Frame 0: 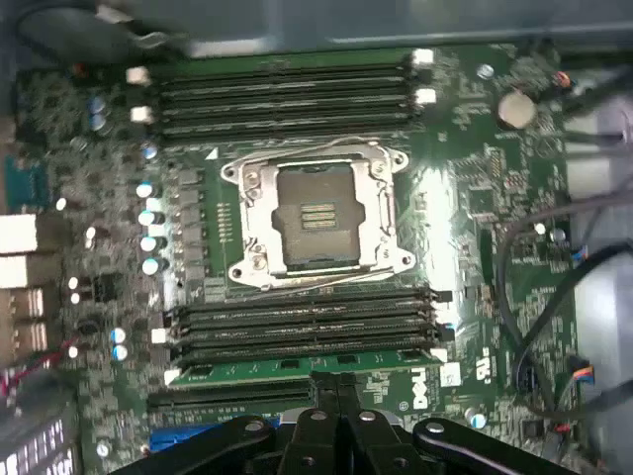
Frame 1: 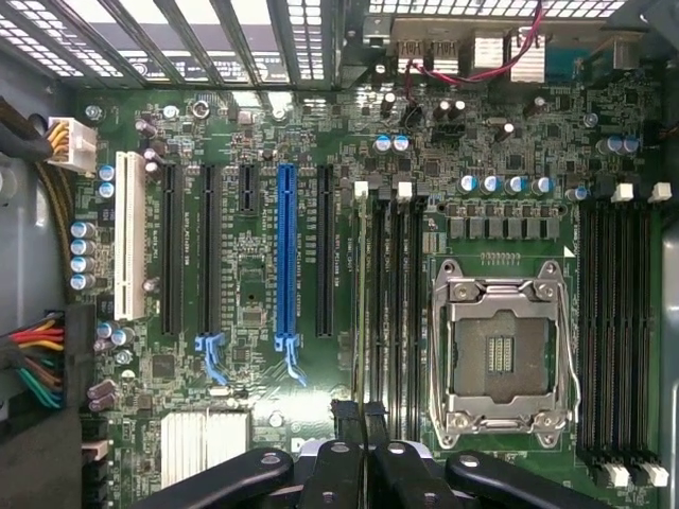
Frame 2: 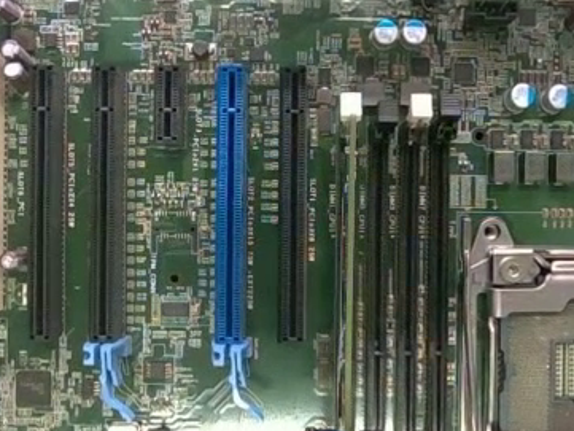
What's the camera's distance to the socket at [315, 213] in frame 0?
21.4 cm.

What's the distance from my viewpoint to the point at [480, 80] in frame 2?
21.0 cm.

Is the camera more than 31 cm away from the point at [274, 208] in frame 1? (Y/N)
N.

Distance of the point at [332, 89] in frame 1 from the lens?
Around 22.6 cm.

